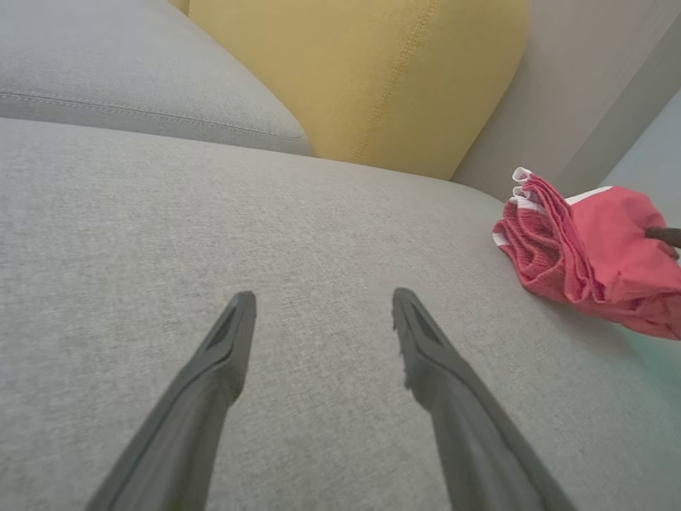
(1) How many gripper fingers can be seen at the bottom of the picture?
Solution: Two gripper fingers
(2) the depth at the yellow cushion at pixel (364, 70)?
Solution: About 56.6 cm.
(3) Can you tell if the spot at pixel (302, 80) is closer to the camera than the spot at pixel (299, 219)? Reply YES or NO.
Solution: NO.
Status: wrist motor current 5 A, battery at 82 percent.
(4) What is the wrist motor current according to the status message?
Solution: The wrist motor current is 5 A.
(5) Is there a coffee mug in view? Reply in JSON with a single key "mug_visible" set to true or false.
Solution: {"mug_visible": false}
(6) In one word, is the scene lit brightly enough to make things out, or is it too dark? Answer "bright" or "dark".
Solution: Bright
